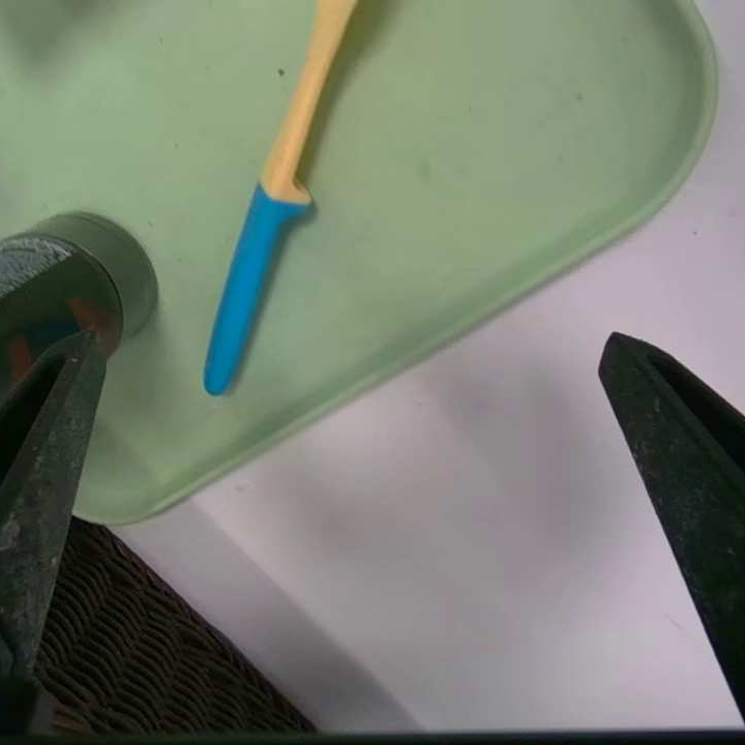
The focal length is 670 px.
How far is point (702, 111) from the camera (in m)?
0.160
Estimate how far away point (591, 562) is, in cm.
24.1
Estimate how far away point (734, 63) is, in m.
0.159
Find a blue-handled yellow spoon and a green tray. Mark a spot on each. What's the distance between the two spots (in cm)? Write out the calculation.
Blue-handled yellow spoon: pixel (279, 200), depth ≈ 18.7 cm
Green tray: pixel (518, 112), depth ≈ 17.4 cm
Gap in the image plane ≈ 6.6 cm
Depth gap = 18.7 - 17.4 = 1.3 cm
Total distance = √(gap in the image plane² + depth gap²) = √(6.6² + 1.3²) = 6.7 cm
